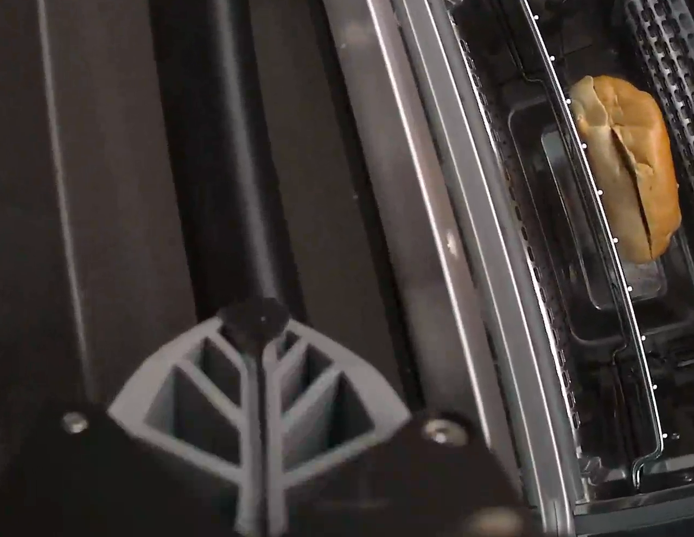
Pick the nearer of the bagel at pixel 629,166 and the spot at pixel 670,50.
A. the spot at pixel 670,50
B. the bagel at pixel 629,166
B
From the camera, how far is the spot at pixel 147,135?
A. 154 mm
B. 86 mm
A
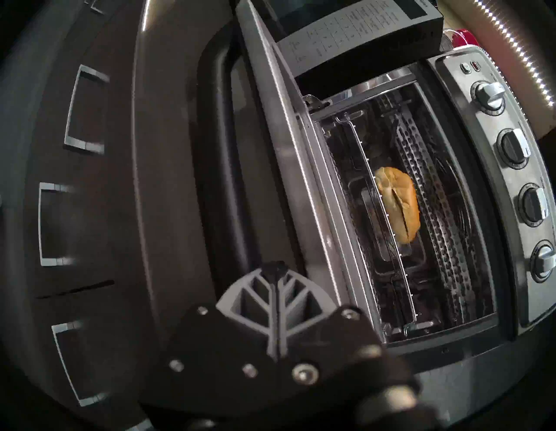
Pick the nearer of the spot at pixel 109,161 and the golden-brown bagel at pixel 398,204.
A. the spot at pixel 109,161
B. the golden-brown bagel at pixel 398,204
A
From the camera, how far is the spot at pixel 298,311?
A. 159 mm
B. 84 mm
B
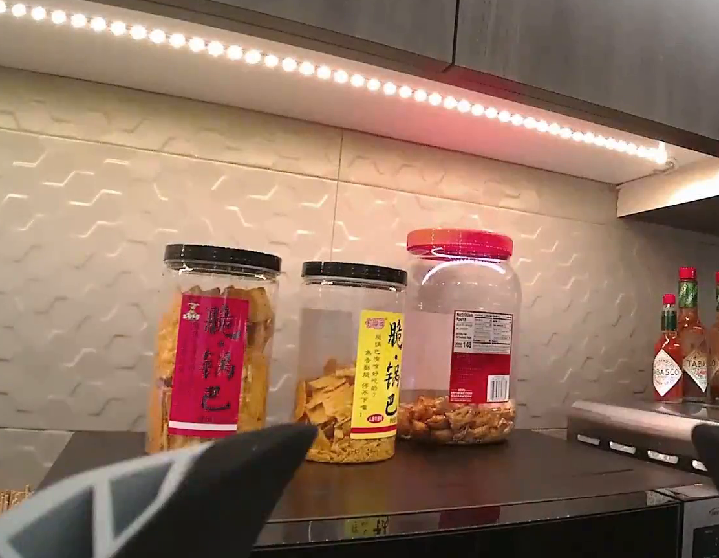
Pick the nearer of the spot at pixel 147,75 and the spot at pixel 275,148.
A. the spot at pixel 275,148
B. the spot at pixel 147,75
B
From the camera, how far is the spot at pixel 686,19?
A. 511 mm
B. 340 mm
A
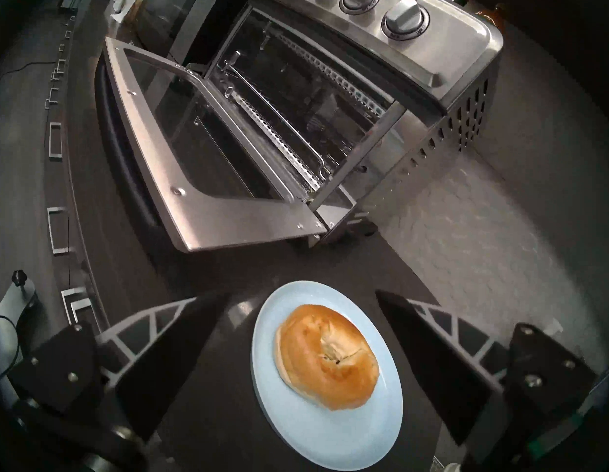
Pick the nearer of the spot at pixel 368,272 and the bagel at pixel 327,356.
A. the spot at pixel 368,272
B. the bagel at pixel 327,356
B
From the camera, how far is the spot at pixel 172,197?
A. 155 mm
B. 273 mm
A
